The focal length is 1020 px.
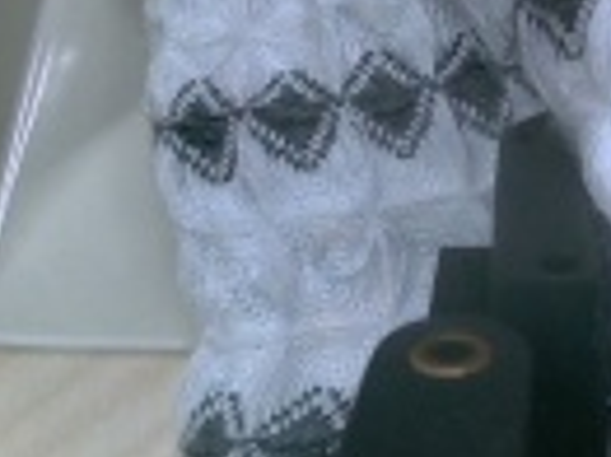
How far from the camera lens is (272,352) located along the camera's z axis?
0.334 feet

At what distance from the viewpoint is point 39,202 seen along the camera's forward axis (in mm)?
134

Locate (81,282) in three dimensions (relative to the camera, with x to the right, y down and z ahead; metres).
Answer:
(-0.025, 0.006, 0.129)

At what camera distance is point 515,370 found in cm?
6.8

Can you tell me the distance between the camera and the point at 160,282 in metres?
0.118

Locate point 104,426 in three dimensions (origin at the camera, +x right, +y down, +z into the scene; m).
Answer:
(-0.021, 0.022, 0.124)

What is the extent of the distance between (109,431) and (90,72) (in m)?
0.046

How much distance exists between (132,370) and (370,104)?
0.141 ft

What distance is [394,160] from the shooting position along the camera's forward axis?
4.15 inches

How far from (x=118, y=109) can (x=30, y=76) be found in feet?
0.048

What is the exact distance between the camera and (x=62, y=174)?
135mm

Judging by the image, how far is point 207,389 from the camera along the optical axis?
10.2 cm

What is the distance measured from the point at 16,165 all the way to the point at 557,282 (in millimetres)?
82

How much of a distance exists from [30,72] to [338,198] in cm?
5.4

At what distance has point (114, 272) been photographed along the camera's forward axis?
0.128 metres

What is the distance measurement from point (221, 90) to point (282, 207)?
0.014 metres

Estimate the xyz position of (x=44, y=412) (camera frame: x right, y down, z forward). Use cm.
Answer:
(-2.8, 2.0, 12.5)

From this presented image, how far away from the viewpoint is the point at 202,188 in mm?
109
